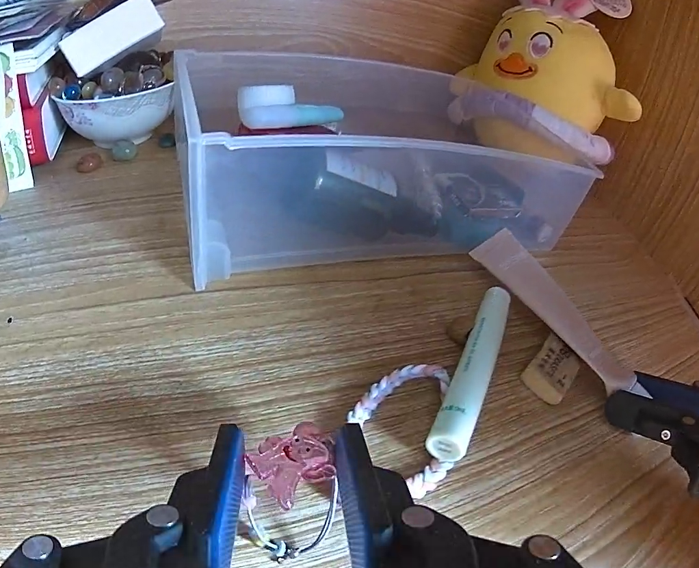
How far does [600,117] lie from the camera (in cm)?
32.2

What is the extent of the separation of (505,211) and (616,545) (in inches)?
7.51

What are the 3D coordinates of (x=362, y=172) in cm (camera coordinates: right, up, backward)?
(0.7, 5.0, -18.2)

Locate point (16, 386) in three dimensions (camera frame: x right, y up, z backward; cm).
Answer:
(-13.7, -3.9, -13.0)

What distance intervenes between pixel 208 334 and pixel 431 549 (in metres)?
0.137

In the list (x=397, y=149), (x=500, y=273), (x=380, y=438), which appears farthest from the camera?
(x=500, y=273)

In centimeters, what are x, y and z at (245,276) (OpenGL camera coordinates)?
(-5.1, 0.4, -20.4)

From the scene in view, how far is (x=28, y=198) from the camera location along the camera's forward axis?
0.219 meters

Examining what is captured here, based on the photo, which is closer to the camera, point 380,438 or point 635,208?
point 380,438

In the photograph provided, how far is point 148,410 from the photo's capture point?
14.0cm

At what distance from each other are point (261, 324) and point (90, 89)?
0.710 feet

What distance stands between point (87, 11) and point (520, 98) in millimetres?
334

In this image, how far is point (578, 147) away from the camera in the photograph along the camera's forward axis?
309mm

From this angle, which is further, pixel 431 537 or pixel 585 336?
pixel 585 336

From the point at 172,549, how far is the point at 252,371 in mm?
106

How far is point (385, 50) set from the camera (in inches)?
15.22

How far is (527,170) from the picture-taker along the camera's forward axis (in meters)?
0.216

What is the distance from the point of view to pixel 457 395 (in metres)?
0.156

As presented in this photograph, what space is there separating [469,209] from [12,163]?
29.8 centimetres

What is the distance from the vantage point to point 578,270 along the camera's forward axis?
11.27 inches

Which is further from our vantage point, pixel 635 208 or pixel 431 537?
pixel 635 208

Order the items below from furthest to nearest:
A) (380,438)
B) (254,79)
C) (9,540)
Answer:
1. (254,79)
2. (380,438)
3. (9,540)

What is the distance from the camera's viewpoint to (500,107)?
1.066 feet
